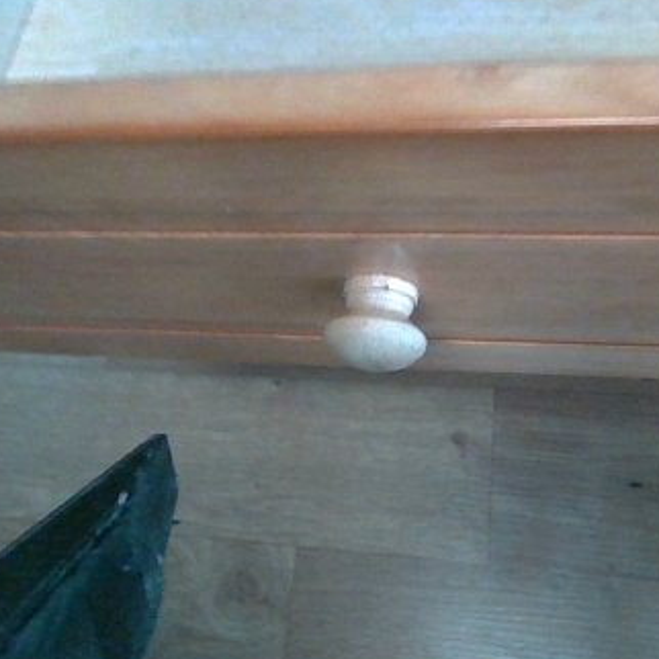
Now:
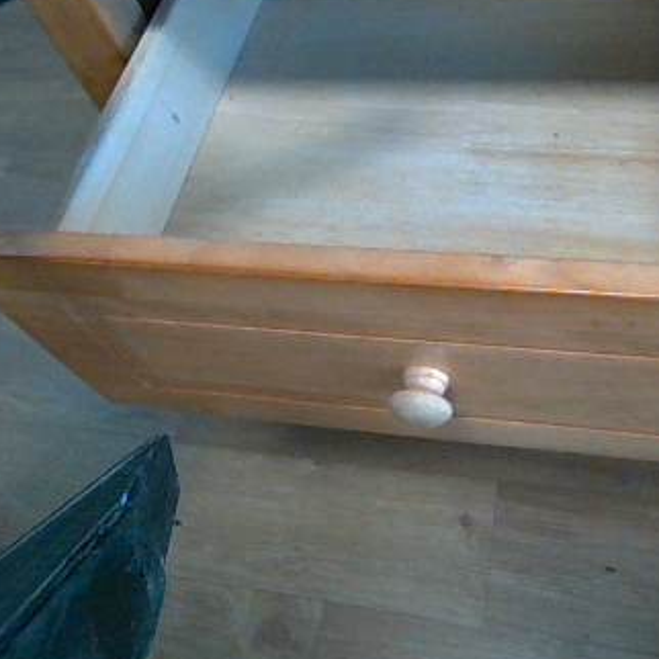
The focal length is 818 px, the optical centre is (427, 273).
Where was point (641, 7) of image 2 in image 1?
out of view
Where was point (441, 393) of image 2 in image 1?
[406, 316]
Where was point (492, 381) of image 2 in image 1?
[488, 289]
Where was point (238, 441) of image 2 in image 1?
[180, 363]
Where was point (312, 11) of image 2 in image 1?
out of view
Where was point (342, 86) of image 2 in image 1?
out of view
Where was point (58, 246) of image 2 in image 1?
out of view
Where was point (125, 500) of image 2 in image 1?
on the gripper
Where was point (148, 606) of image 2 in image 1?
on the gripper
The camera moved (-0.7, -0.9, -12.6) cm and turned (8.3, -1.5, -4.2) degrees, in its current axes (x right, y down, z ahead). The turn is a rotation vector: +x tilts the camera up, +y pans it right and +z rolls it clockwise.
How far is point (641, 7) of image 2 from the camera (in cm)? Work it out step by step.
Same point in image 1: out of view, so can't triangulate
Depth by eye ~ 47.1 cm
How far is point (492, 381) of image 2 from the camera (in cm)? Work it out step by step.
Same point in image 1: (488, 289)
Lens distortion: small
Without the rotation = (488, 289) rotated by (-8.3, 1.5, 4.2) degrees = (505, 414)
Shift in y = 414 - 381 = 33 px
Pixels from centre = 414 - 273 = 141 px
Depth = (focal length * move down - pixels from centre * move ahead) / shift = (818 * (-0.9) - 141 * (-12.6)) / 33 = (-736.2 - (-1776.6)) / 33 = 1040.4 / 33 = 31.5 cm
